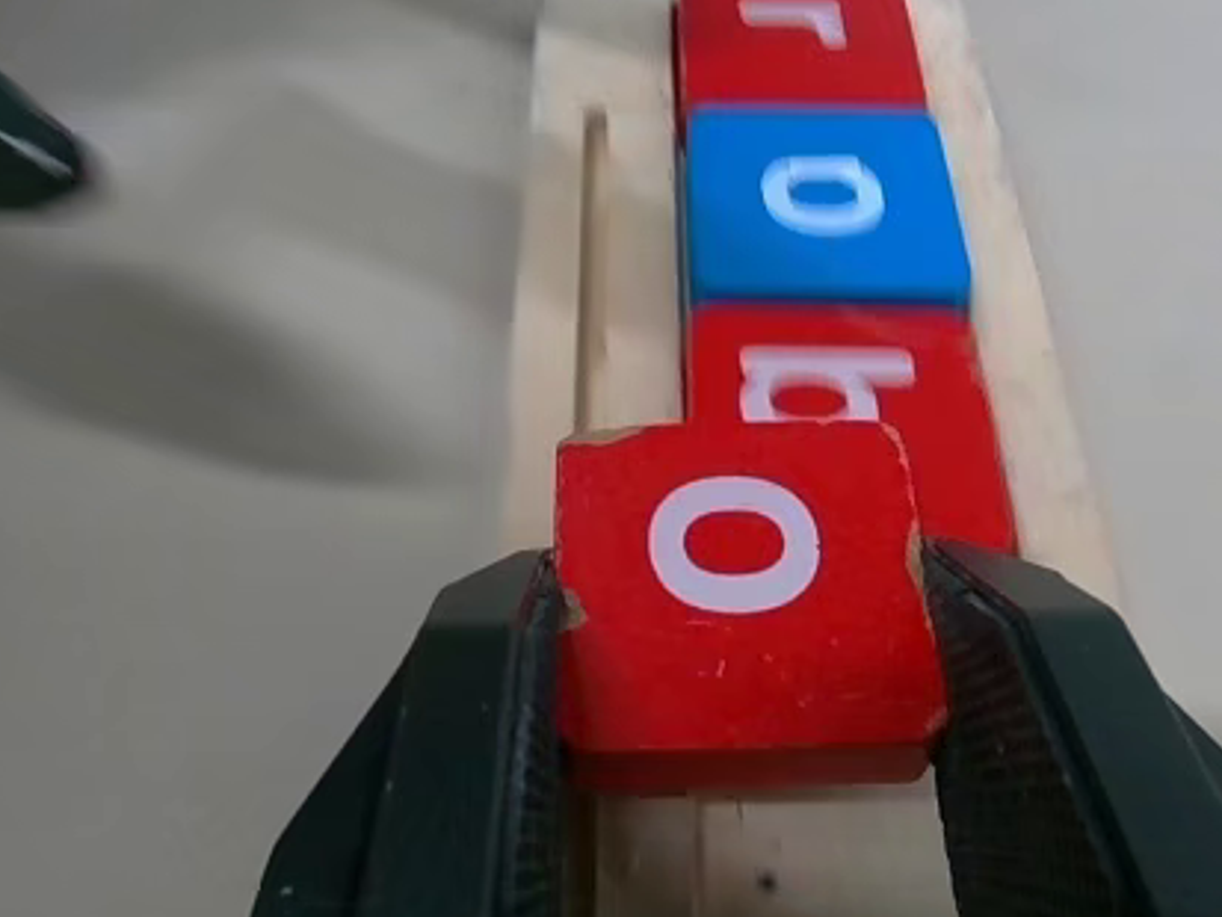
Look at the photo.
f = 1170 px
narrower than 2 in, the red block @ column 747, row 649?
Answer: yes
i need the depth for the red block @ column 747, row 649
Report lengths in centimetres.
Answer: The camera is 8.9 cm from the red block @ column 747, row 649.
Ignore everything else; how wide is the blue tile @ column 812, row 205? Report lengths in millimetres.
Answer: roughly 31 mm
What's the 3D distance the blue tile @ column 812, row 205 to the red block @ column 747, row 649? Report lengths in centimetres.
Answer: Estimated: 6.4 cm.
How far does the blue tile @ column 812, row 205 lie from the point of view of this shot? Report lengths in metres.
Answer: Roughly 0.134 m.
